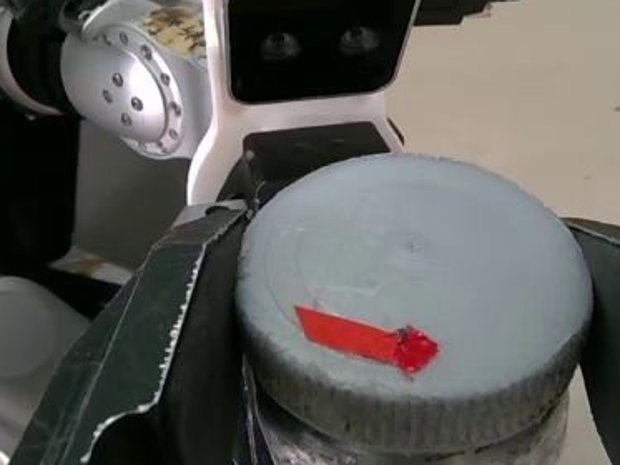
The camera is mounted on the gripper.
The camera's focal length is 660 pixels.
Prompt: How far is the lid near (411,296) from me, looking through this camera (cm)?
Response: 8.4 cm.

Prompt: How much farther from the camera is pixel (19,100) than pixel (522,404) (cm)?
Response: 22.0 cm.

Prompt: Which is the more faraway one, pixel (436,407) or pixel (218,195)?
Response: Pixel (218,195).

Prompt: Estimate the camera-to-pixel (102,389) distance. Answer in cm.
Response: 6.4 cm.

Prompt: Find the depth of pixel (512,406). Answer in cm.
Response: 7.6 cm.

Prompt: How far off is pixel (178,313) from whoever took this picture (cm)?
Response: 7.0 cm.

